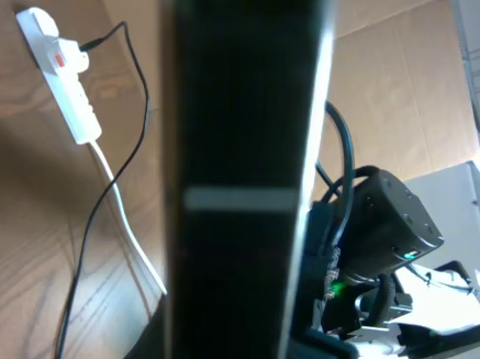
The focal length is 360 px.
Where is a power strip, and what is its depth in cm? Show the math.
Pixel: (63, 62)
Endpoints: (46, 82), (88, 62)
Size in pixels = √((88 − 46)² + (82 − 62)²) = 47 px
Physical size ≈ 6.8 cm
Distance = focal length × physical size ÷ size in pixels = 360 × 6.8 ÷ 47 = 52.1 cm
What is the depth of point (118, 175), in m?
0.665
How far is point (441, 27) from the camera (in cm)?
82.6
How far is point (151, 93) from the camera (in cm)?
96.2
